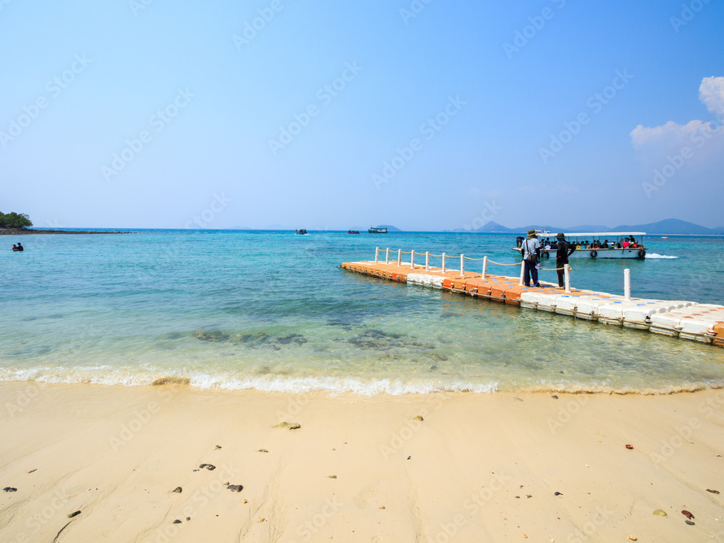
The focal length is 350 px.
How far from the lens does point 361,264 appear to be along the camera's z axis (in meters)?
25.3

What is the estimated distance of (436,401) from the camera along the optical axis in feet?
20.3

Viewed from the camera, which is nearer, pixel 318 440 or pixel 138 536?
pixel 138 536

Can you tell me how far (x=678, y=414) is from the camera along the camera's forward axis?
18.8ft

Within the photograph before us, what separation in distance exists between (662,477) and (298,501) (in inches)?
164

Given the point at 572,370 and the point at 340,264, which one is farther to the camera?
the point at 340,264

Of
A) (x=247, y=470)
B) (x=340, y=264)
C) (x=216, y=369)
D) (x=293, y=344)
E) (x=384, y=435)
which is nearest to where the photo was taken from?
(x=247, y=470)

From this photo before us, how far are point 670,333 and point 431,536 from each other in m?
10.9

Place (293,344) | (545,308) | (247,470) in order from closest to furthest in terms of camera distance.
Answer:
1. (247,470)
2. (293,344)
3. (545,308)

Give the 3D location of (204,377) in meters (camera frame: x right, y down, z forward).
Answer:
(-3.20, 2.16, 7.19)

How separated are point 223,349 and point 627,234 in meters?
41.9

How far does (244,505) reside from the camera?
11.9 ft

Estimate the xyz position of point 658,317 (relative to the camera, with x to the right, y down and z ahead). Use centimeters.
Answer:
(893, 139, 1065)

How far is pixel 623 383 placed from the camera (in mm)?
6989

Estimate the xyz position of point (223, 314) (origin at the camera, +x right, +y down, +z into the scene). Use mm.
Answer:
(-4978, 1569, 12713)

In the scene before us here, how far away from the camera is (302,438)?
495cm

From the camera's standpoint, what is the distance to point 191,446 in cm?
478

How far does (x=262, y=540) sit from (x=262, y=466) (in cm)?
114

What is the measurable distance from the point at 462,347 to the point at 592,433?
426cm

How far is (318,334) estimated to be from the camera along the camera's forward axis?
1047cm

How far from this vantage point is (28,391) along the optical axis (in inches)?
265

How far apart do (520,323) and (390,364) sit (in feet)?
20.5

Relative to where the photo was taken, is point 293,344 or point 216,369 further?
point 293,344
